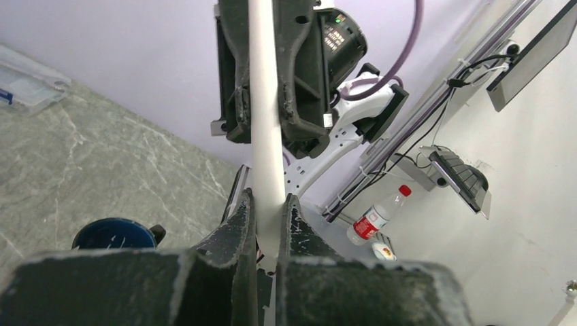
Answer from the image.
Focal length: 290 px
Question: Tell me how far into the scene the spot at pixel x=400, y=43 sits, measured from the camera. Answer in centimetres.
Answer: Close to 69.8 centimetres.

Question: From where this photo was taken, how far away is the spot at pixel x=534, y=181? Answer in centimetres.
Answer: I'd say 96.0 centimetres.

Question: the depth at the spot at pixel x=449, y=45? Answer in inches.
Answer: Estimated at 28.0 inches.

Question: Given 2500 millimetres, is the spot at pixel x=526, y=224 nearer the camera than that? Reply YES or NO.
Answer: YES.

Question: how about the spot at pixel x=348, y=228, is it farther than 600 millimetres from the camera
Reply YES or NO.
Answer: YES.

